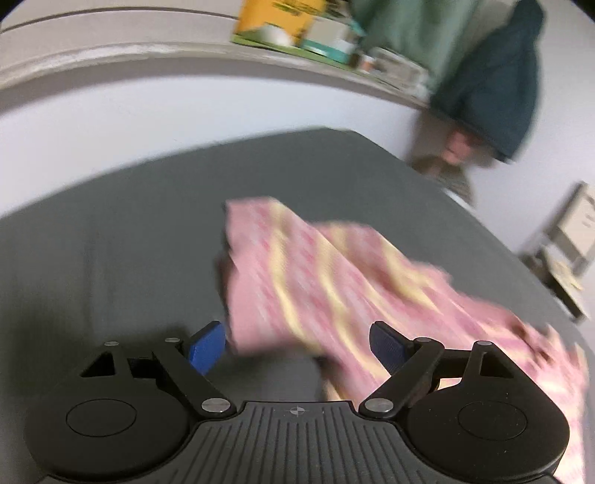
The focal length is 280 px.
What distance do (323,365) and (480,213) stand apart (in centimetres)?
172.2

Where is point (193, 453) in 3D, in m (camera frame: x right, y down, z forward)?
(-0.020, 0.037, 0.042)

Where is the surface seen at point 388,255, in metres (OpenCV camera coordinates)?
(0.091, -0.007, 0.261)

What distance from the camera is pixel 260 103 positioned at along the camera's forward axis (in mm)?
409

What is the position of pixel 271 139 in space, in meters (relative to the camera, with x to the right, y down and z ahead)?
(-0.034, -0.173, 0.369)

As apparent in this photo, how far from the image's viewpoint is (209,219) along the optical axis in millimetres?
222

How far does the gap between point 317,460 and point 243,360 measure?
12.2cm

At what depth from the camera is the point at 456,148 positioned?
1149 mm

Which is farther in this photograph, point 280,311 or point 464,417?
point 280,311

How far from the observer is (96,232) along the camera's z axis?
0.561 ft

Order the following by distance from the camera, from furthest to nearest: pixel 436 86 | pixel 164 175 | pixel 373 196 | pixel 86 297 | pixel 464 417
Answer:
pixel 436 86 > pixel 373 196 > pixel 164 175 > pixel 86 297 > pixel 464 417

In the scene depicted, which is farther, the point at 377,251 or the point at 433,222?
the point at 433,222

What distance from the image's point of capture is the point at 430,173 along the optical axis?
4.650ft

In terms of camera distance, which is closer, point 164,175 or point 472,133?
point 164,175

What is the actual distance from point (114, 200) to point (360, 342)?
22.7 centimetres

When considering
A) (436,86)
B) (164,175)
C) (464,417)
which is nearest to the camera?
(464,417)

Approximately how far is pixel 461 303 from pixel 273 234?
8.49 inches

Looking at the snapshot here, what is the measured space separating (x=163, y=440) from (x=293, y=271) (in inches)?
6.75

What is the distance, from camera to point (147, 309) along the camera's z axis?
153mm

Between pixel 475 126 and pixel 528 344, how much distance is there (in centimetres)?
111.8

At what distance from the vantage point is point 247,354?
0.526 ft

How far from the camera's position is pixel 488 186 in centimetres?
132.1

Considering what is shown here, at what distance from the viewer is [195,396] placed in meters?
0.06
